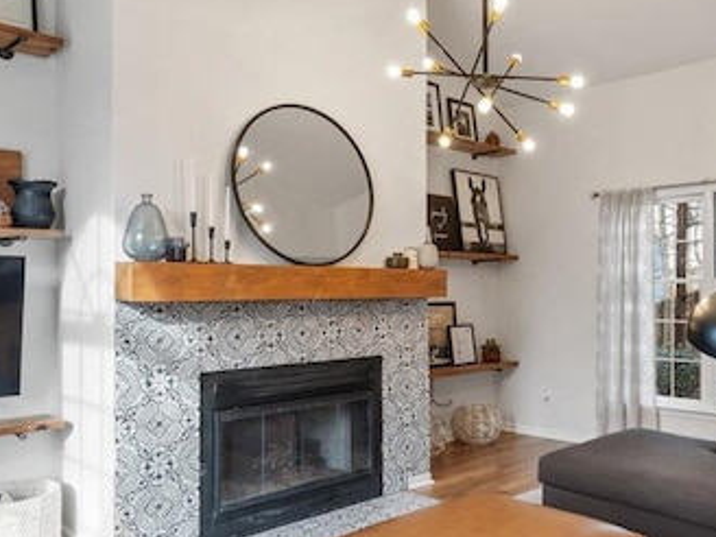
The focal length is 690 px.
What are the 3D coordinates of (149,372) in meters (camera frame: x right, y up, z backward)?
(-0.95, -0.50, -3.40)

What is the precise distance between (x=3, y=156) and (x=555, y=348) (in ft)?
13.5

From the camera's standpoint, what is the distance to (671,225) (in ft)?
16.5

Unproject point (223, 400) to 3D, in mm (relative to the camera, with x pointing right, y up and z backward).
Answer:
(-661, -678, -3603)

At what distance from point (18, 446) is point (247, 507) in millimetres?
1163

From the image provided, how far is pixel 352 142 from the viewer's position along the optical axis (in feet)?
13.9

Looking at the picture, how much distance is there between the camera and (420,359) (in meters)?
4.51

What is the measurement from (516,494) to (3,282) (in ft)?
9.87

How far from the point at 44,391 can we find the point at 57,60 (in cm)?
169

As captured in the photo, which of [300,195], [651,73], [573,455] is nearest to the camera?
[573,455]

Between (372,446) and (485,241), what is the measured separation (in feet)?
7.99

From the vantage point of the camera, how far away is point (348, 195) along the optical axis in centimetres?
418

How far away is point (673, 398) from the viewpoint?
4931mm

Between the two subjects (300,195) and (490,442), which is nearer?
(300,195)

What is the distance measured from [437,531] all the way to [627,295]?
3.34 meters

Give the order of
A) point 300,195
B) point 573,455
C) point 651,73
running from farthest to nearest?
point 651,73
point 300,195
point 573,455

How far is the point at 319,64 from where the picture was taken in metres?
4.15

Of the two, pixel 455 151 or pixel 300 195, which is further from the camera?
pixel 455 151

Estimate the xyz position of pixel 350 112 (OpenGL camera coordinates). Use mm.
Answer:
(-22, 933, -4261)

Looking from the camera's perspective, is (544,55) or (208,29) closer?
(208,29)

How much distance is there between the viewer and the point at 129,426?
3.33 m

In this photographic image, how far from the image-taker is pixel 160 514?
3.39 m

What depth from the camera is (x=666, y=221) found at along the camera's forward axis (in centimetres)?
505
